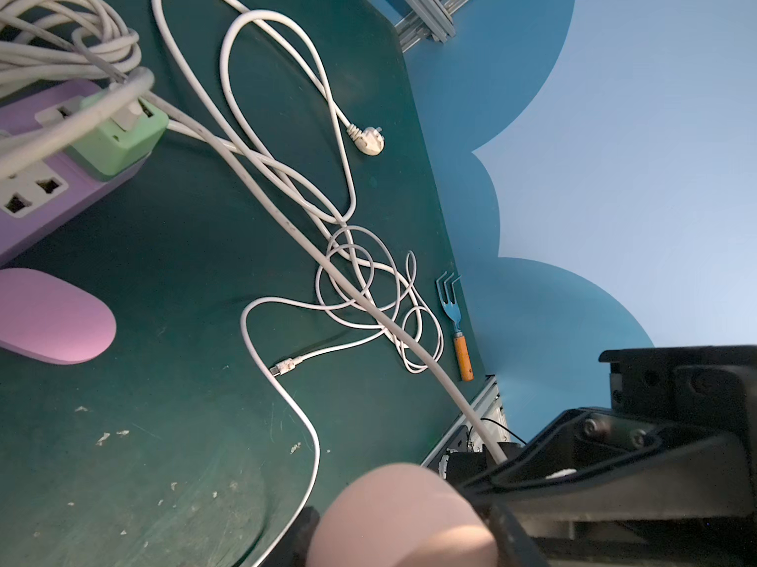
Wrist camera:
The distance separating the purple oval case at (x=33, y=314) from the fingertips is 9 inches.
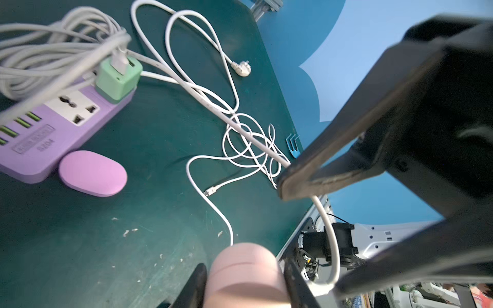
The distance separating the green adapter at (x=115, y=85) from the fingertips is 8 inches.
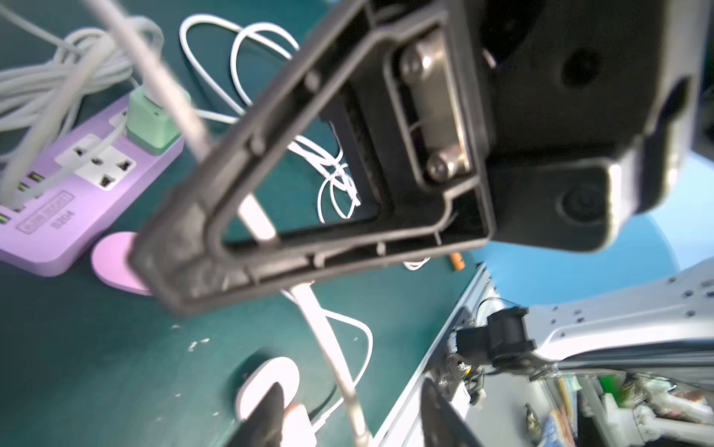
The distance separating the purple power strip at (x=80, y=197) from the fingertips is 9 inches.
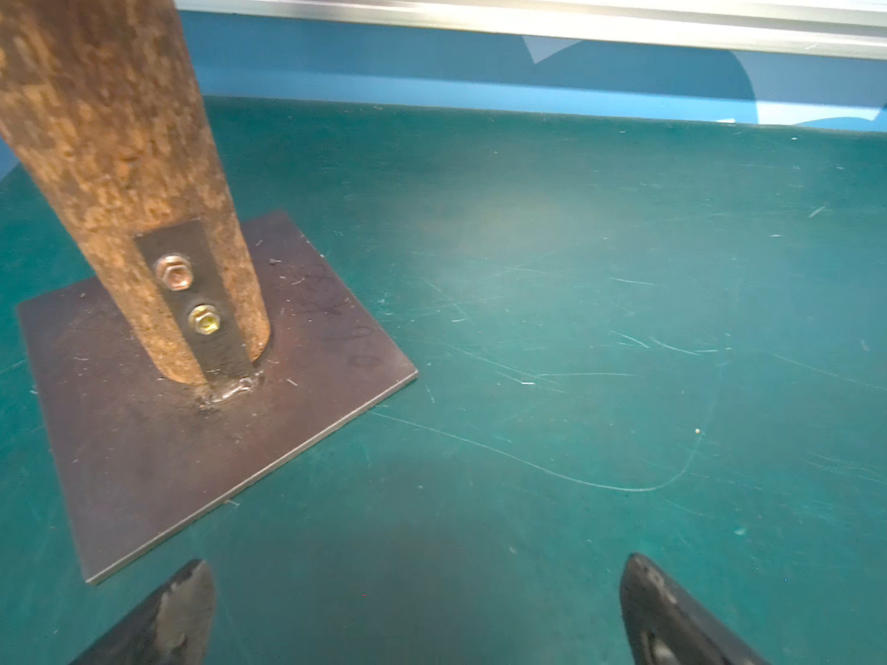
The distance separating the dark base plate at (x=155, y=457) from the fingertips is 5 inches.
